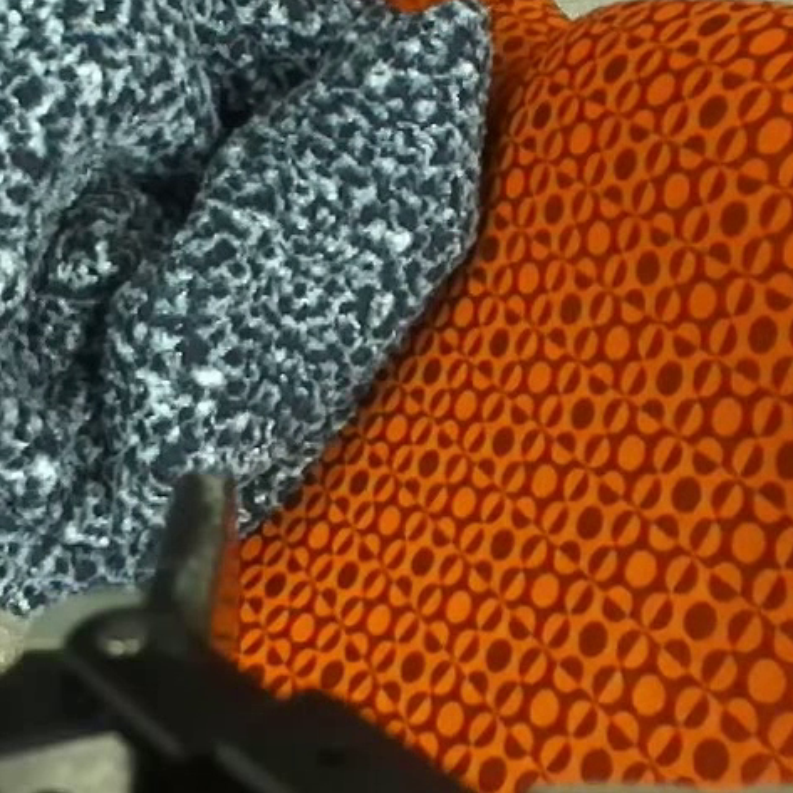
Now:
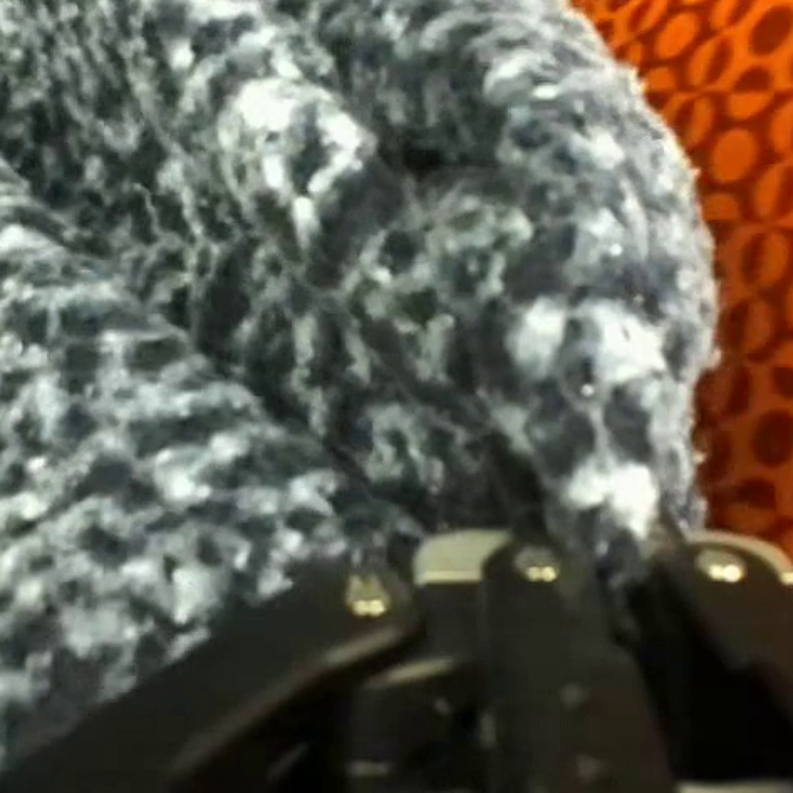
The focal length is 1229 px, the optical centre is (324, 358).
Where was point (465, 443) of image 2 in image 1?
moved
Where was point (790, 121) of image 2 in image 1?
[712, 181]
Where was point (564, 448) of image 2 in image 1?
moved
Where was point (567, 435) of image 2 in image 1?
moved
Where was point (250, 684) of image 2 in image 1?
on the gripper
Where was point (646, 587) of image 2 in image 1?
on the gripper
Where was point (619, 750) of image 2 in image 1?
on the gripper
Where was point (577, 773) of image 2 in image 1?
on the gripper
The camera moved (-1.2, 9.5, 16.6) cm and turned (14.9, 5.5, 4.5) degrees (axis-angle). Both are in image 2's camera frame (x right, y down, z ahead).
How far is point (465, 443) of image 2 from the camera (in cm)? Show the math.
Match in image 1: it moved, so can't triangulate
Depth by eye ≈ 14.7 cm
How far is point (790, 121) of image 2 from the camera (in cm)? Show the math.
Match in image 1: (712, 181)
Lens distortion: small
With the camera's turn undone = (712, 181) rotated by (-14.9, -5.5, -4.5) degrees = (581, 478)
Shift in y = 478 - 121 = 357 px
Pixels from centre = 478 - 358 = 120 px
Depth = (focal length × move down - pixels from centre × move ahead) / shift = (1229 × 9.5 - 120 × 16.6) / 357 = (11675.5 - 1992) / 357 = 9683.5 / 357 = 27.1 cm
